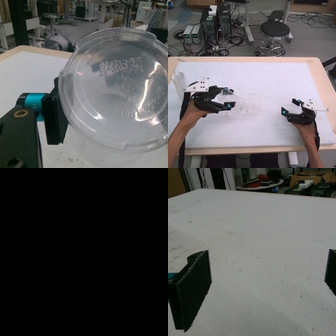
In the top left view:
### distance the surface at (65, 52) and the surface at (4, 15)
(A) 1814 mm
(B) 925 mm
A

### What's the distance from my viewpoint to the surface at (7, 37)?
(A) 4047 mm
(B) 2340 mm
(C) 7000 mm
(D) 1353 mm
B

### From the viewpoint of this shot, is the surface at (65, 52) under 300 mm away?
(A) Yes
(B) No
B

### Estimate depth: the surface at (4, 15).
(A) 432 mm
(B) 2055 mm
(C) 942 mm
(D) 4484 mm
B

